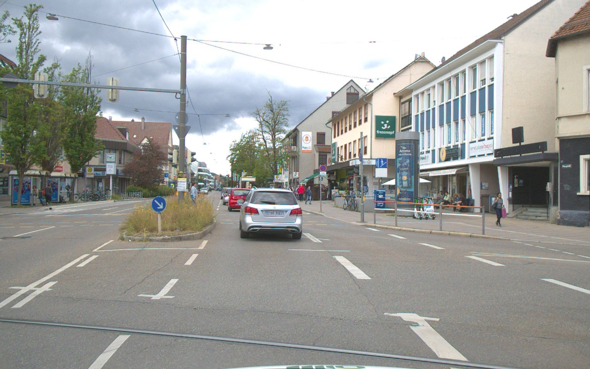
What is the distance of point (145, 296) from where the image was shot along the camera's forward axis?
22.0ft

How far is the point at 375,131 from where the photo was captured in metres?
46.4

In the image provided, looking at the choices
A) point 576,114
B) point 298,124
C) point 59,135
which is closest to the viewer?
point 576,114

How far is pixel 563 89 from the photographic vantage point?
79.6 feet

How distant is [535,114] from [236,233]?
73.1 ft

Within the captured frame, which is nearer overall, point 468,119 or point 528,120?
point 528,120

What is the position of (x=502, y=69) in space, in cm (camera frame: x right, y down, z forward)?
(1216, -639, 2980)

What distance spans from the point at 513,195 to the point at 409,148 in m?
6.69

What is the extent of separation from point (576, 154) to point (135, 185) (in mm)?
61638

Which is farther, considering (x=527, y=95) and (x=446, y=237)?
(x=527, y=95)

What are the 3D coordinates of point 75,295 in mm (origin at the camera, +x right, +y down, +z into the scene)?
(-2993, 1450, 6623)

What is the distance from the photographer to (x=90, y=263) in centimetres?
926

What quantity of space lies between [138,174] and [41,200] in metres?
34.2

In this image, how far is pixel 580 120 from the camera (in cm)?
2362

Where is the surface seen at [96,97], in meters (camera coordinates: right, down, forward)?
(-19.94, -7.83, 48.70)

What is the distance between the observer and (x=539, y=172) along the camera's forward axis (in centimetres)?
2975

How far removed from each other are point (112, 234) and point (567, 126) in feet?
69.5

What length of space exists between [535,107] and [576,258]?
69.1ft

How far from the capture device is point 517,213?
28499 mm

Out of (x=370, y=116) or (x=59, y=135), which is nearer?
(x=59, y=135)

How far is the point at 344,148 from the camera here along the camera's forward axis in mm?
57464

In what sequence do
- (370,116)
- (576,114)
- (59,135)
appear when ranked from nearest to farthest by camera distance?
(576,114), (59,135), (370,116)

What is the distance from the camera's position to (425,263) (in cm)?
989
